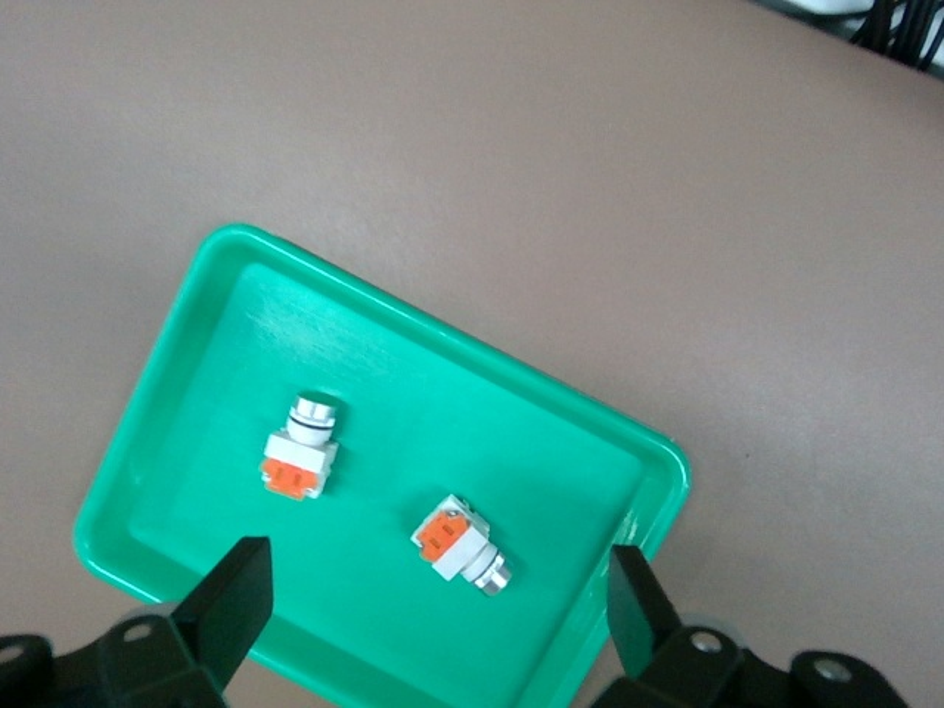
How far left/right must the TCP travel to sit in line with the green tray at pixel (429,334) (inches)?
0.7 in to the left
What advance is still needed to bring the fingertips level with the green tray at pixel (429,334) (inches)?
7.5 in
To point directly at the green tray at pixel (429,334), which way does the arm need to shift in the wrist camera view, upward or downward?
up
